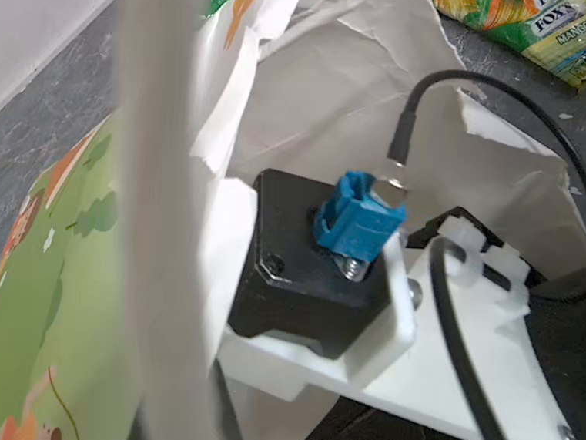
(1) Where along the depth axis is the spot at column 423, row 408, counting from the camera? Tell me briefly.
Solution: Maybe 5.6 inches.
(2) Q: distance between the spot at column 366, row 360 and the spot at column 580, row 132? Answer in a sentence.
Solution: They're about 11.5 inches apart.
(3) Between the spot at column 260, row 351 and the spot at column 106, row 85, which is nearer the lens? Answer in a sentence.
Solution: The spot at column 260, row 351 is in front.
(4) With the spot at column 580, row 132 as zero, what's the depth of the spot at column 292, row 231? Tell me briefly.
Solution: Looks like -9.1 inches.
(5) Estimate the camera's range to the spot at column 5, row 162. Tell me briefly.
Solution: About 18.2 inches.
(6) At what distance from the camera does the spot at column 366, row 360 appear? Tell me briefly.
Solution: About 5.1 inches from the camera.
